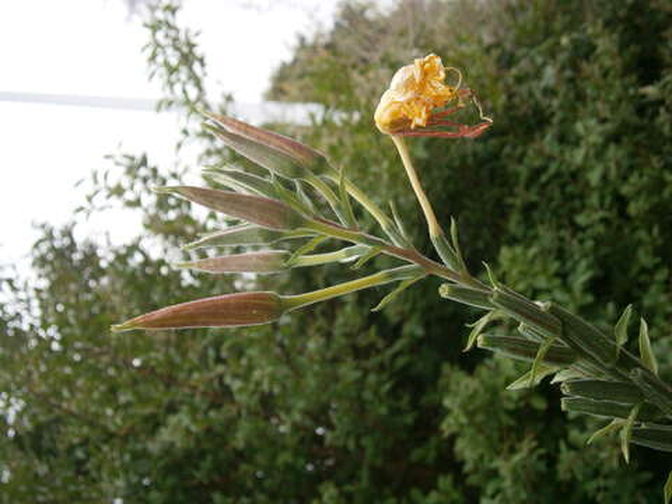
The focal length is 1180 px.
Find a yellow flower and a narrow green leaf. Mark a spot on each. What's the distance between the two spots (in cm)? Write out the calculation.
Yellow flower: at (423, 102), depth ≈ 27.9 cm
Narrow green leaf: at (627, 433), depth ≈ 26.6 cm
Gap in the image plane ≈ 8.9 cm
Depth gap = 27.9 - 26.6 = 1.3 cm
Distance = sqrt(gap in the image plane^2 + depth gap^2) = sqrt(8.9^2 + 1.3^2) = 9.0 cm
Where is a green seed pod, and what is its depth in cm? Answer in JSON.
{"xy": [604, 391], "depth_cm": 27.0}
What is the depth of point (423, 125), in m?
0.279
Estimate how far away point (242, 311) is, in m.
0.270
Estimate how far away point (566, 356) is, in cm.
27.2
